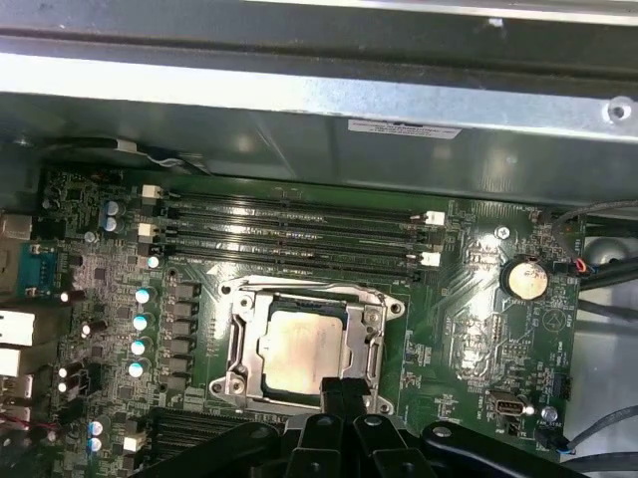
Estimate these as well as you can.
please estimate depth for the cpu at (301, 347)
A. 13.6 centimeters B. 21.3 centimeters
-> B
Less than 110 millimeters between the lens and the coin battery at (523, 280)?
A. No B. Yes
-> A
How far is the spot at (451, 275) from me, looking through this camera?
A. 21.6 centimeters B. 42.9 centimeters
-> A
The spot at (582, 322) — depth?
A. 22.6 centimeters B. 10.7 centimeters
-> A
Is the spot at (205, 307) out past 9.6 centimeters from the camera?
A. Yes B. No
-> A
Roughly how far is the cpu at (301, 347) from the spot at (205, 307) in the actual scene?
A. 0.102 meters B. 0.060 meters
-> B
